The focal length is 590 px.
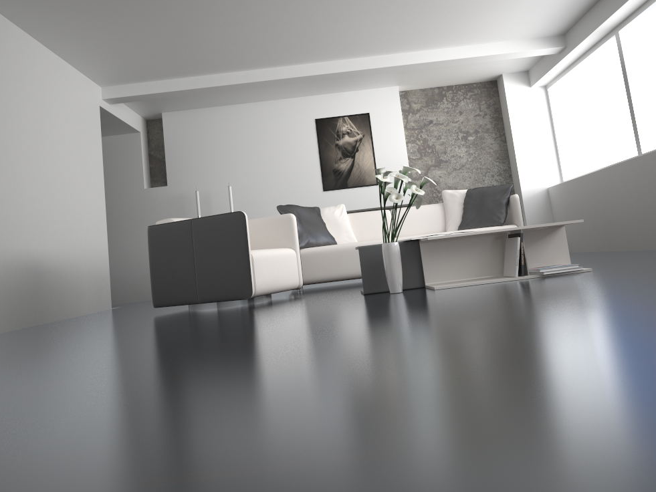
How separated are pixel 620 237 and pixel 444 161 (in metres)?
2.73

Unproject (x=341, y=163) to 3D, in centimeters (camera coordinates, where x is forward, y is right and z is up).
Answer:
(786, 18, 111)

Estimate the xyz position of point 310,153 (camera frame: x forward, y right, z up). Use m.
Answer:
(7.88, -0.24, 1.25)

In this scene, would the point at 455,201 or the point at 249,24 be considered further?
the point at 455,201

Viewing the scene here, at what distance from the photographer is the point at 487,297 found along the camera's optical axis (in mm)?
2708

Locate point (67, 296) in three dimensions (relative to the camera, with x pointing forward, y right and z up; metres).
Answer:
(5.44, -2.36, -0.45)

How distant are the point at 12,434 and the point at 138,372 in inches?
22.7

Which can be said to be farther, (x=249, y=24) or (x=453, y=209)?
(x=453, y=209)

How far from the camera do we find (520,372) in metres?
1.13

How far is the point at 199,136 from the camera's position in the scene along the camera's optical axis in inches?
311

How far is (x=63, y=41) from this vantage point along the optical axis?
5237 mm

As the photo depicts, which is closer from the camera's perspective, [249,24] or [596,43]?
[249,24]

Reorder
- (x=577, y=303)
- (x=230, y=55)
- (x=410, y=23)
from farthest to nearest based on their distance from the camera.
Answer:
(x=230, y=55), (x=410, y=23), (x=577, y=303)

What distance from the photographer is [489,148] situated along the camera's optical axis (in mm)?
8121

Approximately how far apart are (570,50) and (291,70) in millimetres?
3177

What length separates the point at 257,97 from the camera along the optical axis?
7.68m

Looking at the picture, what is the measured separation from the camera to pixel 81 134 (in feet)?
19.7

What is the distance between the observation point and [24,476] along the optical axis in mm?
856

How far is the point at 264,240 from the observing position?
485 centimetres

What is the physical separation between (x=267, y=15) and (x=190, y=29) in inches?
29.1

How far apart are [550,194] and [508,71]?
1.74 meters

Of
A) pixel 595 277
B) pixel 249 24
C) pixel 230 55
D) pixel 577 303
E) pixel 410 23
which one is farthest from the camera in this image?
pixel 230 55

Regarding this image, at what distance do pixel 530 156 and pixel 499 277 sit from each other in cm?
462
